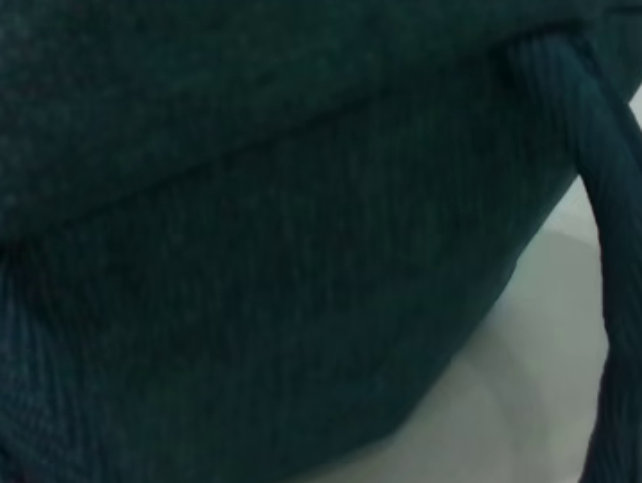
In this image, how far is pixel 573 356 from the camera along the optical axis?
33.5cm

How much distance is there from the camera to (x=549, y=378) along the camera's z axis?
0.328m

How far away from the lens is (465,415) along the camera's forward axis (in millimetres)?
319

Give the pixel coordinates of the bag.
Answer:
(211, 135)

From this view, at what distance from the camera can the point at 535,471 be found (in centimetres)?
29.8

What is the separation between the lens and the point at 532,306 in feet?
1.176

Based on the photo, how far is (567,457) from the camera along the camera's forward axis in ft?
0.987
